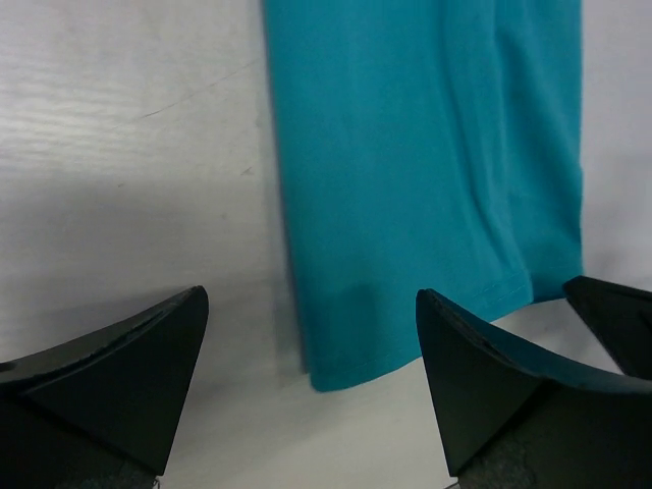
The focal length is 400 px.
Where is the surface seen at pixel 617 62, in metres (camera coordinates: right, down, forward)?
(0.222, -0.141, 0.299)

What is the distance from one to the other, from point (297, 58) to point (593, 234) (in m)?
0.281

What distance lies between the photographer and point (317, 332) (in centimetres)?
17.3

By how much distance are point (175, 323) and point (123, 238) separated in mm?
38

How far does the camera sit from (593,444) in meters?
0.054

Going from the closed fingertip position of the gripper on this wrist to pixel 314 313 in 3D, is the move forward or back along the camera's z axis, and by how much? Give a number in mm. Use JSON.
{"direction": "forward", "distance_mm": 23}

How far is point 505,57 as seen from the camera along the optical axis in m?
0.219

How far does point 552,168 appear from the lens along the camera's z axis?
0.244 metres

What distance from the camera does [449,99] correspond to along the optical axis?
0.198 meters

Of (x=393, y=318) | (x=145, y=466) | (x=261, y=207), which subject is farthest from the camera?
(x=393, y=318)

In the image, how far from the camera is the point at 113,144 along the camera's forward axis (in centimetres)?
13.0

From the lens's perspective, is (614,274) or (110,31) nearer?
(110,31)

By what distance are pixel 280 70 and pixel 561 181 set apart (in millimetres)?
192

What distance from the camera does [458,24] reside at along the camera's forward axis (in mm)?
196

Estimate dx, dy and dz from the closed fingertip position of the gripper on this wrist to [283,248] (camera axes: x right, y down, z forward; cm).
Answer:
(-1.2, -1.8, 1.9)

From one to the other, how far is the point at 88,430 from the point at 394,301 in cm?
13.6

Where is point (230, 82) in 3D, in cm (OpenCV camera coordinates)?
(-3.4, -6.2, 14.7)

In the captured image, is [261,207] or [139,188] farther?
[261,207]

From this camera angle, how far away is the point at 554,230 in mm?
258

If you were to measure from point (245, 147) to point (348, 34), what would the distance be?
0.066 m

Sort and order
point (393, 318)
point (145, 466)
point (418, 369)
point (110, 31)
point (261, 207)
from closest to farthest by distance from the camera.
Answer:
point (145, 466)
point (110, 31)
point (261, 207)
point (393, 318)
point (418, 369)

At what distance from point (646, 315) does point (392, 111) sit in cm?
16.4

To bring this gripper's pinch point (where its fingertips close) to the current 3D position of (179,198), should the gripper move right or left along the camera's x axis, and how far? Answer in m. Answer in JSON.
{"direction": "left", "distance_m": 0.047}

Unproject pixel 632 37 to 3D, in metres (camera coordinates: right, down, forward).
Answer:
(0.237, -0.163, 0.304)

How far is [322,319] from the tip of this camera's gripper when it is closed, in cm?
2.7

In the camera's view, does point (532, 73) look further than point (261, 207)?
Yes

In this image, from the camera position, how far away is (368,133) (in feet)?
0.580
